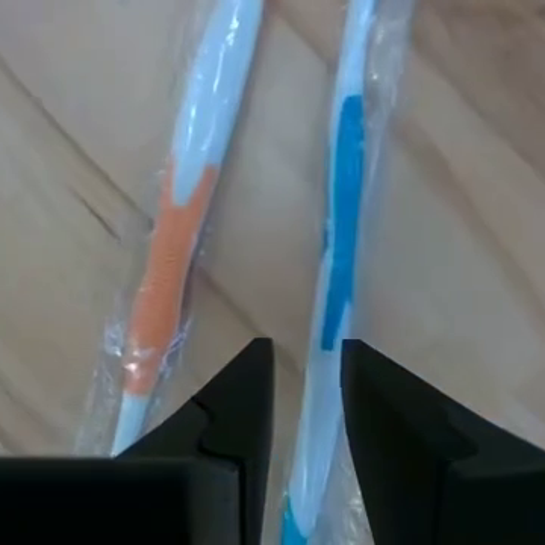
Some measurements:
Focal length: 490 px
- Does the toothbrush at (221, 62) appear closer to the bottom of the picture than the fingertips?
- No.
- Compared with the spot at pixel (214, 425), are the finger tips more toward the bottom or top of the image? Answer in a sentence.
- The finger tips are closer to the top edge than the spot at pixel (214, 425).
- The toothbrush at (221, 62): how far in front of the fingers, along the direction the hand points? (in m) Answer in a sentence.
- Projected onto the approach axis, the distance from the fingertips to the toothbrush at (221, 62) comes to 0.038 meters.
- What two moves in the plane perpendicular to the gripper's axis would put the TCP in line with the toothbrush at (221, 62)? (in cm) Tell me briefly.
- Move 2.0 centimeters left and 6.2 centimeters up.
